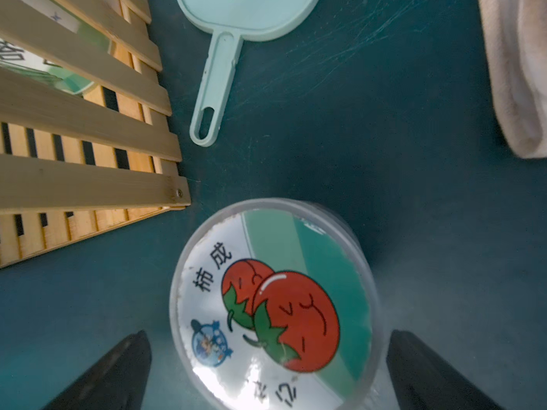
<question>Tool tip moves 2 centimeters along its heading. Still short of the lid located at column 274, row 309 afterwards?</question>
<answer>No.</answer>
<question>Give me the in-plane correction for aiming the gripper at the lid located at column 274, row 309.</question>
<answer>0.3 centimeters right and 1.0 centimeters up in the gripper's own frame.</answer>
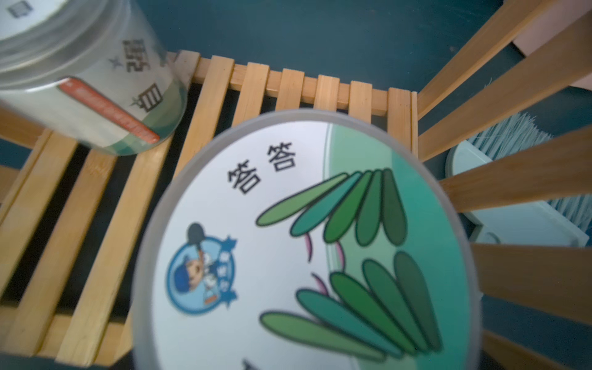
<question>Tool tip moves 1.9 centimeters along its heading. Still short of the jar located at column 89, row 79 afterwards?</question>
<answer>Yes.</answer>
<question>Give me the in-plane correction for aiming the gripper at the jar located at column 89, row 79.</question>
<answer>9.9 centimeters left and 8.1 centimeters up in the gripper's own frame.</answer>
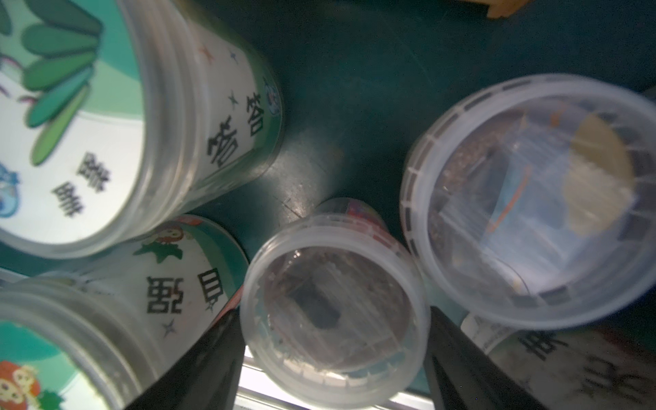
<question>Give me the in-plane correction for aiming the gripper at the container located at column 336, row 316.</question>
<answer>0.2 centimeters right and 1.3 centimeters up in the gripper's own frame.</answer>
